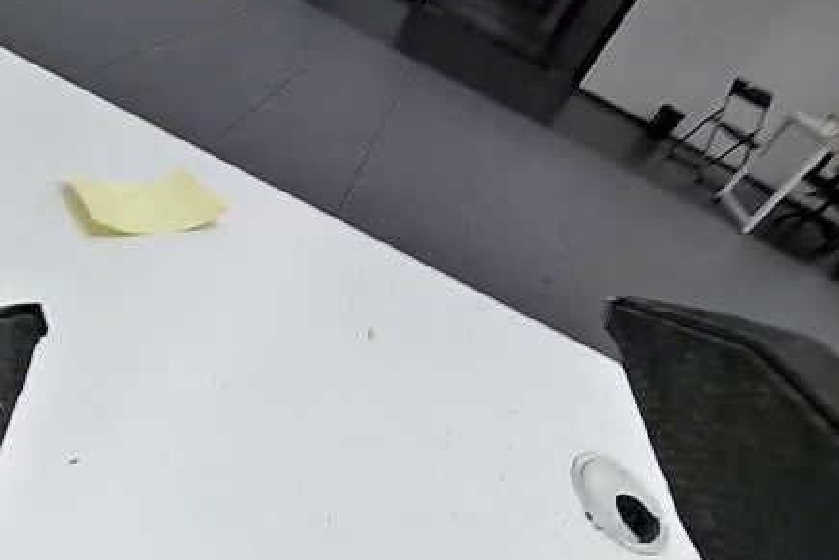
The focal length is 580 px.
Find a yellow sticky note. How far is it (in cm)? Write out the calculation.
Location: (170, 203)
Edge pixels: (83, 208), (219, 198)
Apparent size = √((219 - 83)² + (208 - 198)²) = 136 px
Physical size ≈ 8.4 cm
Depth = focal length × physical size / apparent size = 580 × 8.4 / 136 = 35.8 cm
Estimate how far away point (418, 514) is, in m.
0.264
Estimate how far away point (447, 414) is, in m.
0.322
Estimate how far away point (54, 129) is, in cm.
37.3
